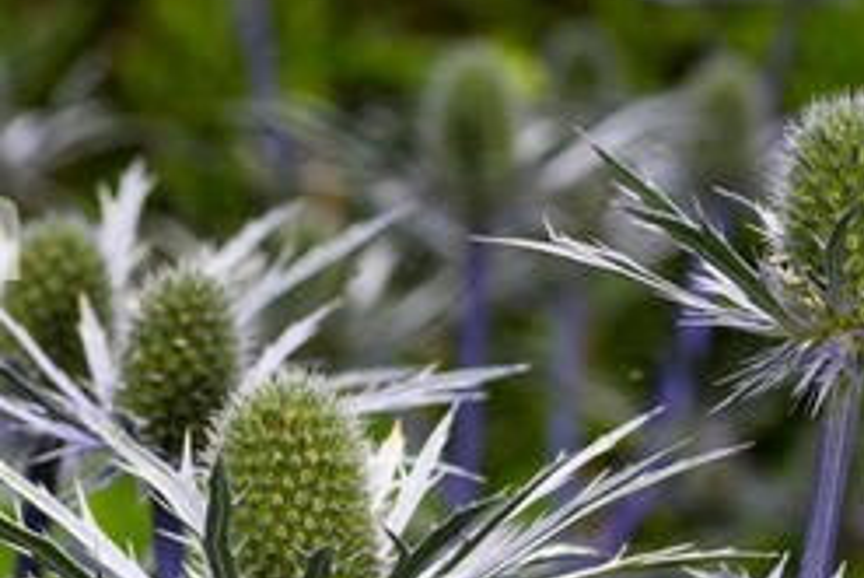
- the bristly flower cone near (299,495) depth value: 0.38 m.
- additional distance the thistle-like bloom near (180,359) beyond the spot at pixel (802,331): 0.07 m.
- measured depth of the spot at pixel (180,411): 0.43 m.
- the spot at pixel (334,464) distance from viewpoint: 0.38 m.
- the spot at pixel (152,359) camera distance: 0.43 m.
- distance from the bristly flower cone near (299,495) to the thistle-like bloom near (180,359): 0.06 m.
